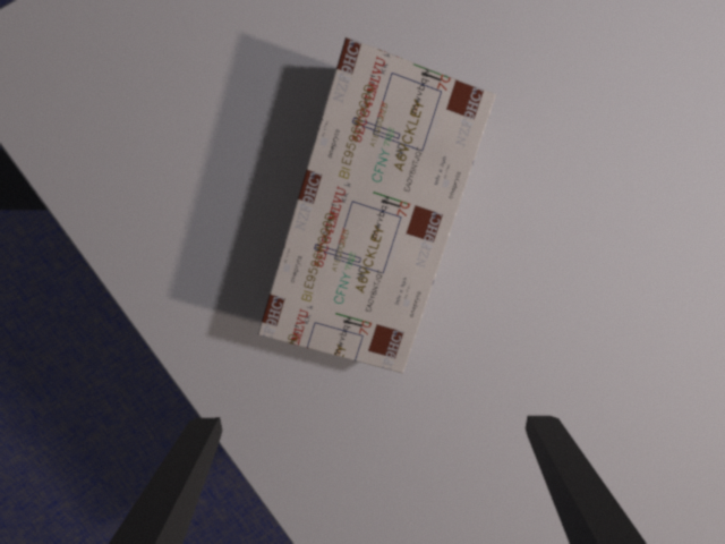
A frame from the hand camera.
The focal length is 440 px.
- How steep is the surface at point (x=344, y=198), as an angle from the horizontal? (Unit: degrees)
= 0
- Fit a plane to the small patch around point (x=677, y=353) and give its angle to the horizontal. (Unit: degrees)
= 0
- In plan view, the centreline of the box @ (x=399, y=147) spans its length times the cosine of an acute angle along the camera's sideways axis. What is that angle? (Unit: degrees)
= 72
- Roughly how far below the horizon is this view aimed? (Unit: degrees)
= 80
